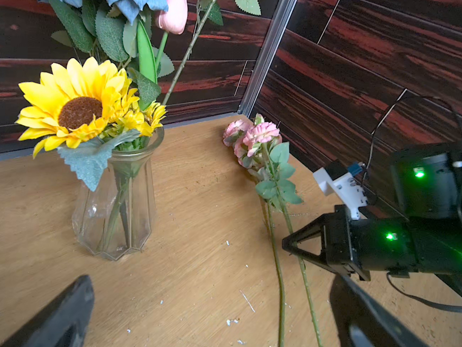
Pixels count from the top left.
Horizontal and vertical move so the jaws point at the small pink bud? left 3.4 cm, then up 9.8 cm
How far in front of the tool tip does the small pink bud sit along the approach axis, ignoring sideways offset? about 21.9 cm
